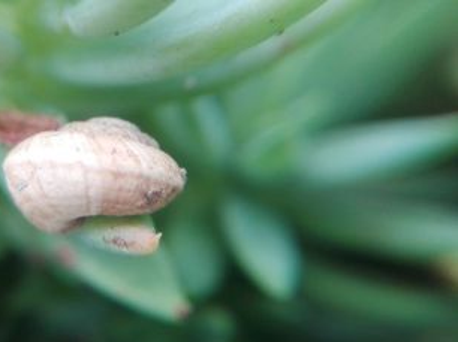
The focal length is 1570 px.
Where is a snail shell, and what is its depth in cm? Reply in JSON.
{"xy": [90, 173], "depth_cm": 9.5}
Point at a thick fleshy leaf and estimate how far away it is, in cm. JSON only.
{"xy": [127, 278], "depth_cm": 11.7}
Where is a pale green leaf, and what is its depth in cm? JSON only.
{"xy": [262, 245], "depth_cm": 12.6}
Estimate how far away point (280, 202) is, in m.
0.136
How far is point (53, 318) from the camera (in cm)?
13.9
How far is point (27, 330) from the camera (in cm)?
14.4
